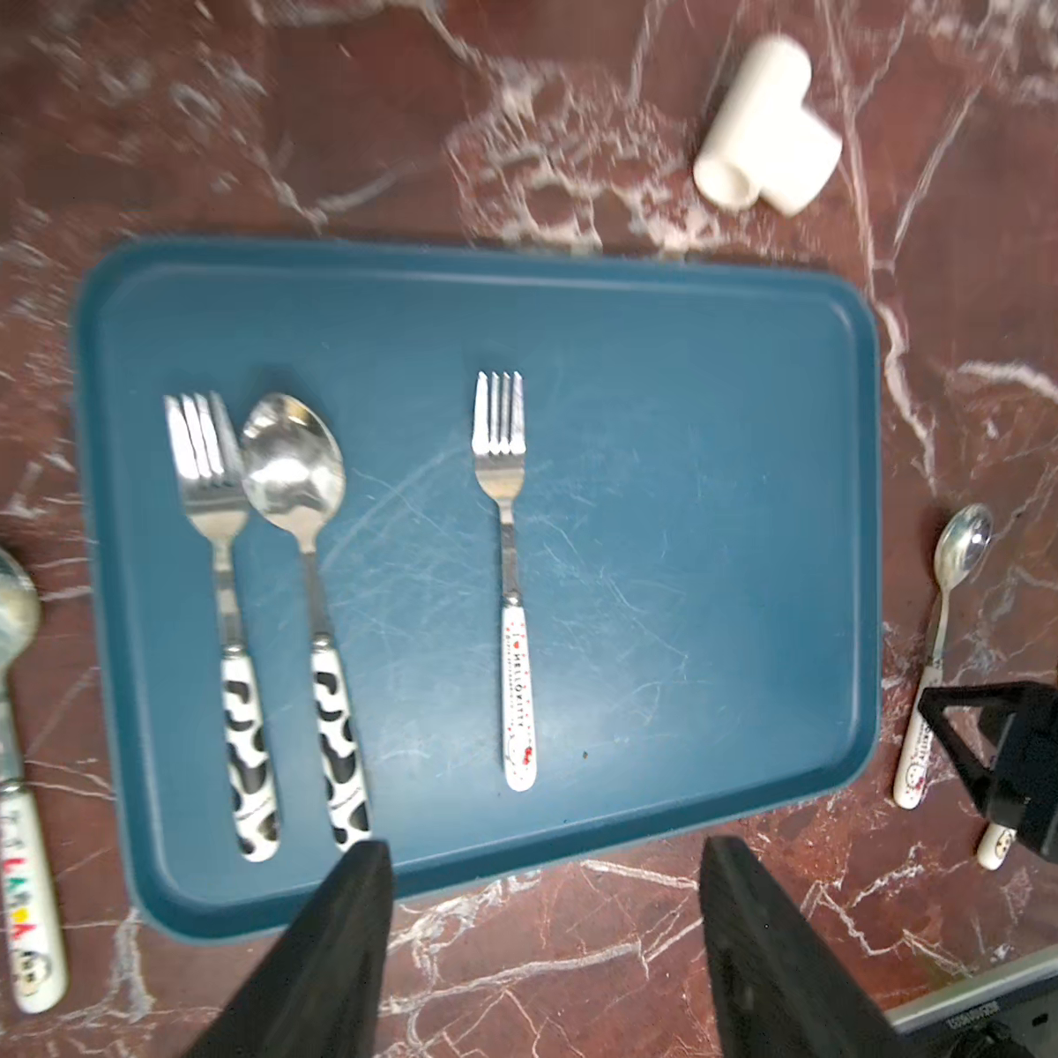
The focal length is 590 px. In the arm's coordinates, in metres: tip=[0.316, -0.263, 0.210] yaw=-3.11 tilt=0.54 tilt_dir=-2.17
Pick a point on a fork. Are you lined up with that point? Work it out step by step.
Fork: at (202, 435)
Where the gripper would land: (409, 627)
Gap right in the picture ≈ -0.081 m
Gap up in the picture ≈ 0.079 m
Picture right, in the arm's axes = (cos(yaw), sin(yaw)) = (cos(-3.11), sin(-3.11)) = (-1.000, -0.032)
Picture up, in the arm's axes = (-sin(yaw), cos(yaw)) = (0.032, -1.000)
Move = gap right × picture right + gap up × picture up = -0.081 × (-1.000, -0.032) + 0.079 × (0.032, -1.000) = (0.084, -0.076) m
New position = tip + move = (0.316, -0.263) + (0.084, -0.076) = (0.400, -0.339) m
Length of the move = √(0.084² + (-0.076)²) = 0.113 m
Lined up (within 0.02 m)? 0.113 ≥ 0.02, so no
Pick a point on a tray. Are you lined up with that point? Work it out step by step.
Tray: at (701, 497)
Where the gripper would land: (409, 627)
Gap right in the picture ≈ 0.150 m
Gap up in the picture ≈ 0.054 m
Picture right, in the arm's axes = (cos(yaw), sin(yaw)) = (cos(-3.11), sin(-3.11)) = (-1.000, -0.032)
Picture up, in the arm's axes = (-sin(yaw), cos(yaw)) = (0.032, -1.000)
Move = gap right × picture right + gap up × picture up = 0.150 × (-1.000, -0.032) + 0.054 × (0.032, -1.000) = (-0.148, -0.059) m
New position = tip + move = (0.316, -0.263) + (-0.148, -0.059) = (0.168, -0.322) m
Length of the move = √((-0.148)² + (-0.059)²) = 0.159 m
Lined up (within 0.02 m)? 0.159 ≥ 0.02, so no
